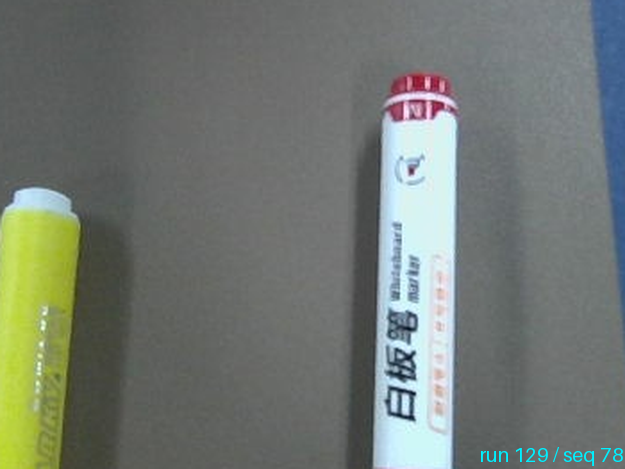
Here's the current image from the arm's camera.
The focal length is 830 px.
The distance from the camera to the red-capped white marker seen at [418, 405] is fifteen centimetres.
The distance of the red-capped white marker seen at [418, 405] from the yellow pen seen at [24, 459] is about eight centimetres.
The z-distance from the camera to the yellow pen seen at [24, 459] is sixteen centimetres.
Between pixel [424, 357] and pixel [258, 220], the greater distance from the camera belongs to pixel [258, 220].
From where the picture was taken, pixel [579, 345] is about seventeen centimetres away.
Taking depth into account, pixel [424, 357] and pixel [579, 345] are four centimetres apart.
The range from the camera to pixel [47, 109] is nineteen centimetres.
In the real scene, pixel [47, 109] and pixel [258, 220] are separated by five centimetres, point to point.
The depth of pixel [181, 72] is nineteen centimetres.
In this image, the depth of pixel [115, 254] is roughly eighteen centimetres.
